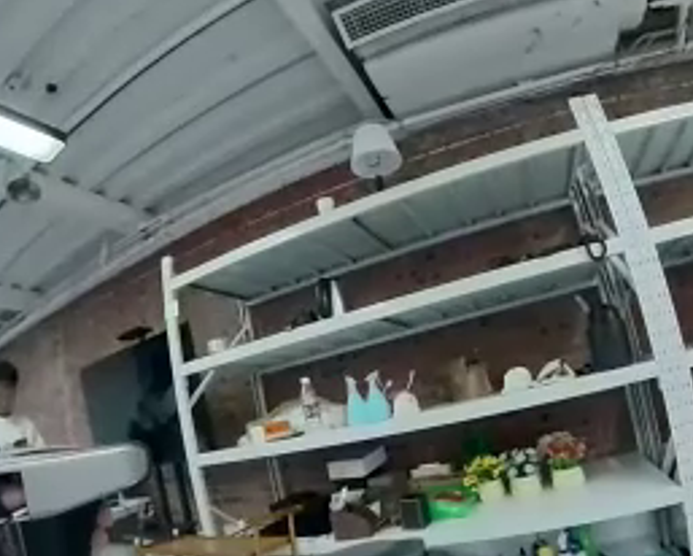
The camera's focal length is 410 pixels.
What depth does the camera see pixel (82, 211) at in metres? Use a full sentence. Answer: Pixel (82, 211) appears at a camera distance of 2.79 metres.
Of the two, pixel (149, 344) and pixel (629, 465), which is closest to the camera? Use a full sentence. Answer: Of pixel (149, 344) and pixel (629, 465), nearest the camera position is pixel (629, 465).
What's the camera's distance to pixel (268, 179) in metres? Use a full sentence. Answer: Pixel (268, 179) has a depth from the camera of 2.59 metres.
